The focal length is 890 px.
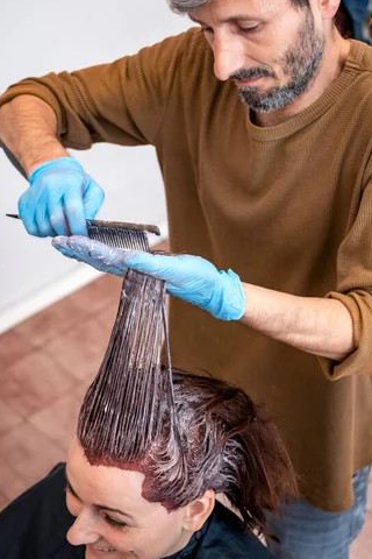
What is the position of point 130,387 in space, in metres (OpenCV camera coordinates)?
(-0.09, 0.17, 1.40)

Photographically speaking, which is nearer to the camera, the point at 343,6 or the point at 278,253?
the point at 278,253

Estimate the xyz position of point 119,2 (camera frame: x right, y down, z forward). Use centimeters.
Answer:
(-24, -98, 314)

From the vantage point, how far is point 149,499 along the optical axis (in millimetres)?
1490

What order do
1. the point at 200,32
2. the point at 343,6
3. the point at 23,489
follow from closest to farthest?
the point at 200,32 → the point at 23,489 → the point at 343,6

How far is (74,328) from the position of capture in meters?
3.44

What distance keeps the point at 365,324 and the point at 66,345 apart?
2.09 metres

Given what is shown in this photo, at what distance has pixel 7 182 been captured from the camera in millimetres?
3148

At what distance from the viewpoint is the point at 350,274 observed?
4.84 ft

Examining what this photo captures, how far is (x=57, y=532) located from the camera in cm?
184

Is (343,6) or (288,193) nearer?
(288,193)

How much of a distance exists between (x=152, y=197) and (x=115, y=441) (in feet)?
7.62

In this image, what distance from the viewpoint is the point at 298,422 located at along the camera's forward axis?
1.82m

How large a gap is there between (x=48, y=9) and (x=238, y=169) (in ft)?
5.10

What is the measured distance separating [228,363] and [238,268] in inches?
9.2

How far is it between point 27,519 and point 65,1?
1805 millimetres

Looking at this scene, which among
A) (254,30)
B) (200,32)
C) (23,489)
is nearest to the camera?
(254,30)

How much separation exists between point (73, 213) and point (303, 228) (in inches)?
16.5

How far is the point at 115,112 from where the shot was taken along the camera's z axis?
1.85 metres

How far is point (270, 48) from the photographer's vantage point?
1.45 meters

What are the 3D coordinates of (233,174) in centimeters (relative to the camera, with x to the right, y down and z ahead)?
(9, -20, 170)

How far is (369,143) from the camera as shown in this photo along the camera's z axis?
147cm
